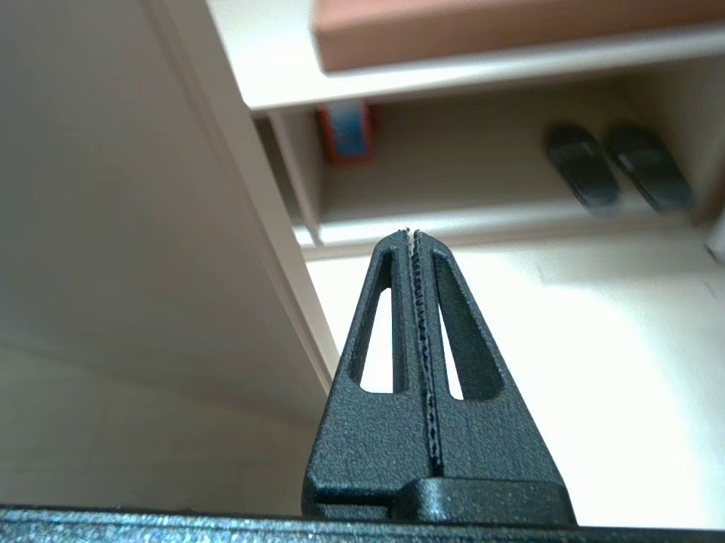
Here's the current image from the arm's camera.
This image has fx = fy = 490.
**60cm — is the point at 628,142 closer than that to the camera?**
No.

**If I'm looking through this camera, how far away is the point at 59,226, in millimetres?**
580mm.

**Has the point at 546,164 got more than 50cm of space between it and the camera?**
Yes.

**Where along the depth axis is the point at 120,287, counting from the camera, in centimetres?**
66.5cm.

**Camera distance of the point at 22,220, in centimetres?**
59.8cm.

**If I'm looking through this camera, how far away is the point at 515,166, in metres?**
1.148m.

